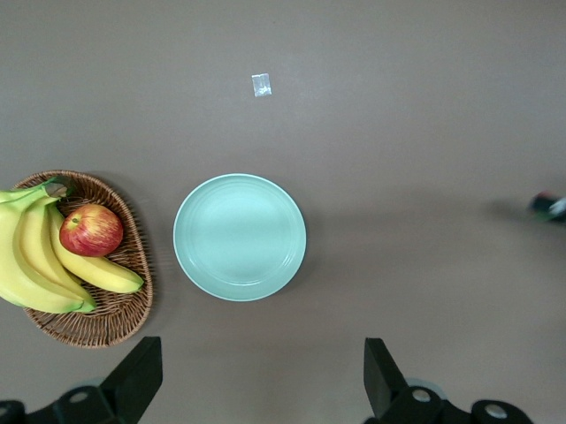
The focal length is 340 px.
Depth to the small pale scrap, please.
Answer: 48.7 cm
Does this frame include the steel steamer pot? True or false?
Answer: False
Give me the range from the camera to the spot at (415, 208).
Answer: 52.4 cm
